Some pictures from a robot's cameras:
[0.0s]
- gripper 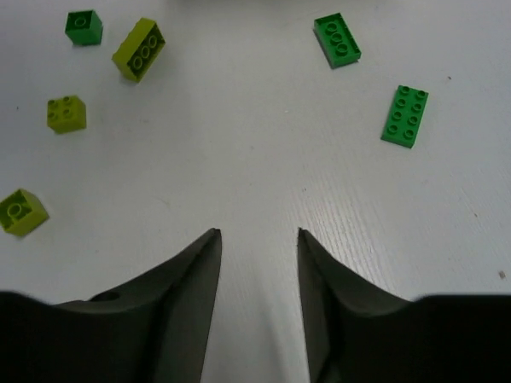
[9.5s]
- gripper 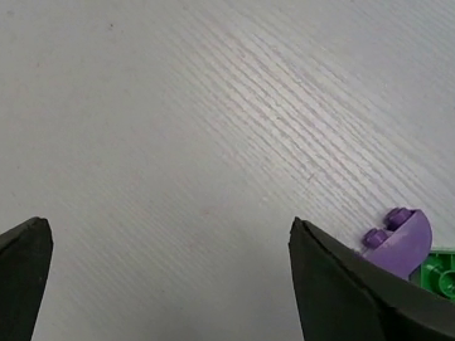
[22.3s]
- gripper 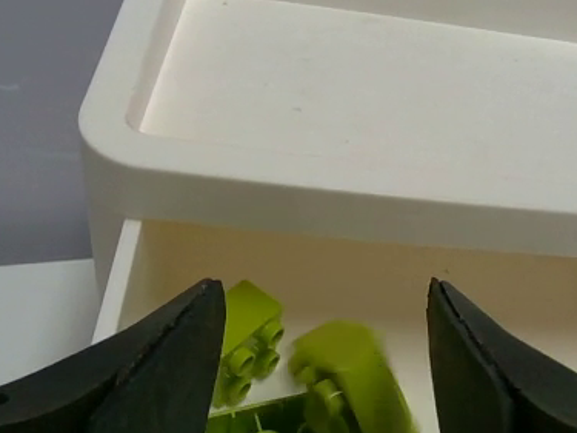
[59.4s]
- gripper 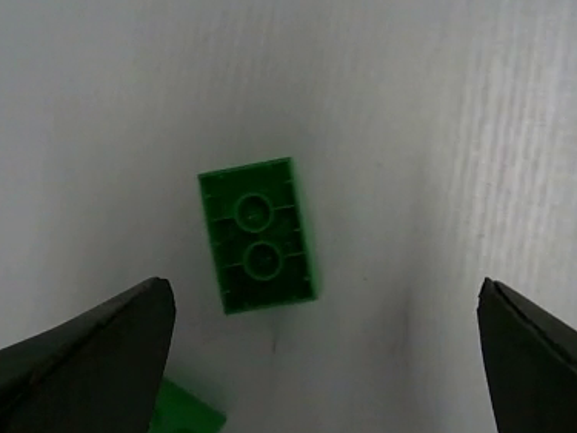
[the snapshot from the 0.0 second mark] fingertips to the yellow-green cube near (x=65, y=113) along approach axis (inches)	8
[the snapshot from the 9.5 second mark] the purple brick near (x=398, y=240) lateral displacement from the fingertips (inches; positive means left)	-4
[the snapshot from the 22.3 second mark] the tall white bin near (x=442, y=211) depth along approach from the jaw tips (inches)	2
